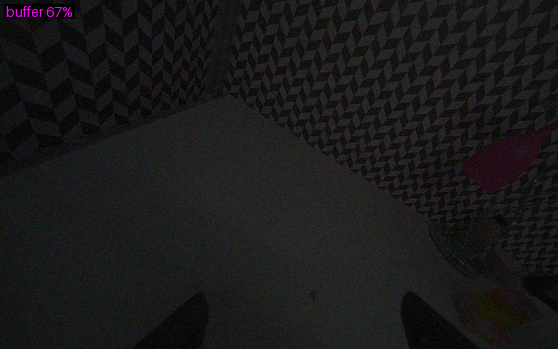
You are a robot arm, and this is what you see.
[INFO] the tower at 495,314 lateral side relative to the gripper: Right.
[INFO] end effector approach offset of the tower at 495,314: 5.6 inches.
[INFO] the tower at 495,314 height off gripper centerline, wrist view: Down 9.2 inches.
